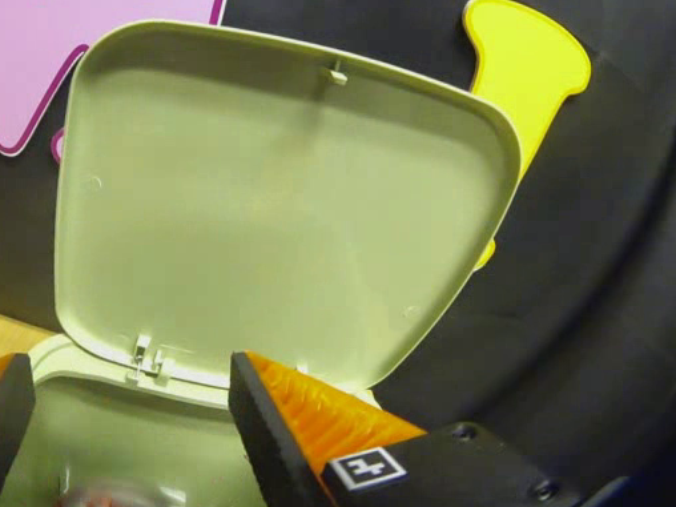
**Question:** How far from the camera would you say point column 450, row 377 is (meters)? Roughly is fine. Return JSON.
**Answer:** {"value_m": 0.60}

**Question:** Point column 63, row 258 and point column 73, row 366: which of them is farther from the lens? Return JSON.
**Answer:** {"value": "point column 73, row 366"}

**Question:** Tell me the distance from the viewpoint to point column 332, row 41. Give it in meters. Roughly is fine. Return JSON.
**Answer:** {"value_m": 0.29}

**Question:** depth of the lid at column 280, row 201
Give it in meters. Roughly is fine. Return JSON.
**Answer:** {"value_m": 0.16}

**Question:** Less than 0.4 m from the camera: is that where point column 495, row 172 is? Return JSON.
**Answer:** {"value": true}

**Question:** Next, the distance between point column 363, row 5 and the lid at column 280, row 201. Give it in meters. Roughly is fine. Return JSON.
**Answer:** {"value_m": 0.23}

